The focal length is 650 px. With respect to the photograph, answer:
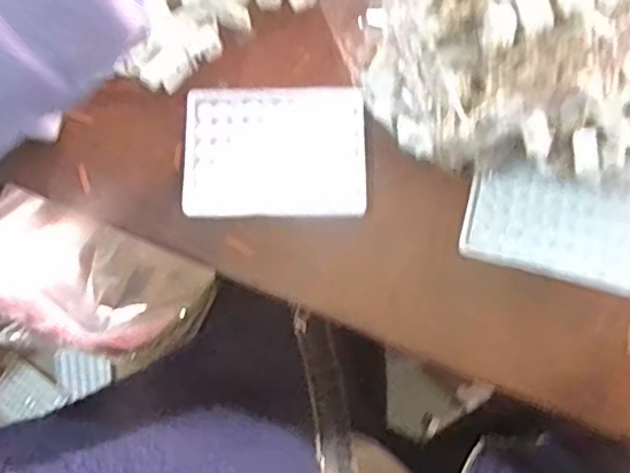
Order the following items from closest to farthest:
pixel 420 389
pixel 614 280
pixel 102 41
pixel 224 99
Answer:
pixel 102 41, pixel 614 280, pixel 224 99, pixel 420 389

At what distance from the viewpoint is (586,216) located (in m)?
0.462

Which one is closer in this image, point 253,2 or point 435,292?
point 435,292

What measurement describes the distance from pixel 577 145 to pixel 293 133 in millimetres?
198

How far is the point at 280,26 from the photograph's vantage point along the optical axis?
51.3 cm

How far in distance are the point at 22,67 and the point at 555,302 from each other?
0.355 m

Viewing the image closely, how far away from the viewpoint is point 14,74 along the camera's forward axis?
0.998ft

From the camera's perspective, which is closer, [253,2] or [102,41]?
[102,41]

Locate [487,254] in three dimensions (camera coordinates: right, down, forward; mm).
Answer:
(119, 12, 447)

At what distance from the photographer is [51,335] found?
86.8 cm

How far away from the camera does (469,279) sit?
0.449 metres

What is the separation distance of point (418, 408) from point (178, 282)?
0.472 metres

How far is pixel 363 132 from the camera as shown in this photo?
1.567 feet

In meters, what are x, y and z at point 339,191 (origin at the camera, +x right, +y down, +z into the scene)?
(0.017, -0.033, 0.469)

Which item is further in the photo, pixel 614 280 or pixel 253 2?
pixel 253 2

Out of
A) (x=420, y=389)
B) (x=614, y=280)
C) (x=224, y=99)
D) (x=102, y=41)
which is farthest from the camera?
(x=420, y=389)

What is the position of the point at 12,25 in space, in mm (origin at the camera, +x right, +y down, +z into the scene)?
(-136, -95, 290)

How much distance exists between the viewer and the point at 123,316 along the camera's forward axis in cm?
95.3

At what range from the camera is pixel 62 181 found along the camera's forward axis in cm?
47.0

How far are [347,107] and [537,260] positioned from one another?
0.176 m

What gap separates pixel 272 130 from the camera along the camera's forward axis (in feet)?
1.589

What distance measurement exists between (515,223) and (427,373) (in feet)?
2.394

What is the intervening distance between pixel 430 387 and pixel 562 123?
79.1cm
